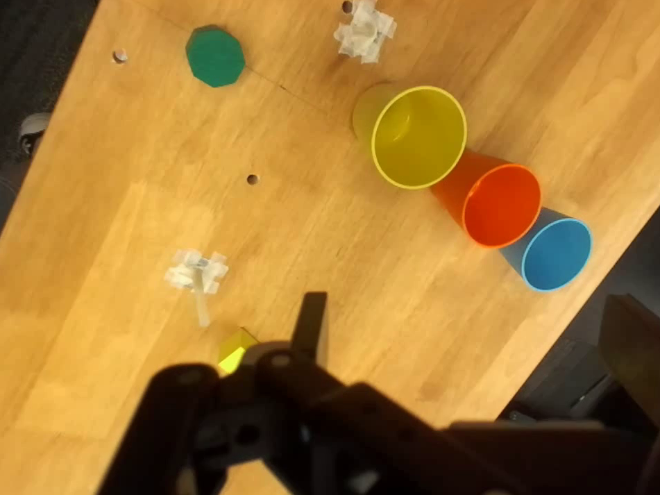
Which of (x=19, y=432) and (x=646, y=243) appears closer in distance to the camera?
(x=19, y=432)

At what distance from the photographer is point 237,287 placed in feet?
1.595

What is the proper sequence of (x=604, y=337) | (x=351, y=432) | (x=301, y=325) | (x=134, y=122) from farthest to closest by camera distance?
1. (x=134, y=122)
2. (x=604, y=337)
3. (x=301, y=325)
4. (x=351, y=432)

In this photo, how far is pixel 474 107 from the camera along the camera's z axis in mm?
468

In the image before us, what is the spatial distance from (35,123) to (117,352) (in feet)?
2.466

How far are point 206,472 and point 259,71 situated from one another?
0.355 metres

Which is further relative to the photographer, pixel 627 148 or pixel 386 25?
pixel 627 148

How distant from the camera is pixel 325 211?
47.6 cm

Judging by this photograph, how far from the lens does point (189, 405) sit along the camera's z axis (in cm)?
10.0

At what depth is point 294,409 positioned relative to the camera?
0.334 feet

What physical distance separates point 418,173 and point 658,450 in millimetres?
345

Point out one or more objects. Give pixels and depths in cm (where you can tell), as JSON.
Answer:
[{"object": "blue cup", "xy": [556, 255], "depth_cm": 50.1}, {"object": "orange cup", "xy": [500, 206], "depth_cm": 47.6}, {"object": "yellow cup", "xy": [417, 140], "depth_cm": 43.2}, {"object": "small yellow block", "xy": [237, 350]}, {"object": "green block", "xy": [216, 56], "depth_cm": 36.1}]

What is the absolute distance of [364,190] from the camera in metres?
0.477

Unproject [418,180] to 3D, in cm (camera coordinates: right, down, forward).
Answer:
(7.1, -5.3, 40.0)

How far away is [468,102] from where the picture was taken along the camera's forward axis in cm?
46.4

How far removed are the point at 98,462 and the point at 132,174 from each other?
0.309m

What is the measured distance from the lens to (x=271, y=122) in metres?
0.428

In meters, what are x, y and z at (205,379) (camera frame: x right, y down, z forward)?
(-0.026, 0.028, 0.109)
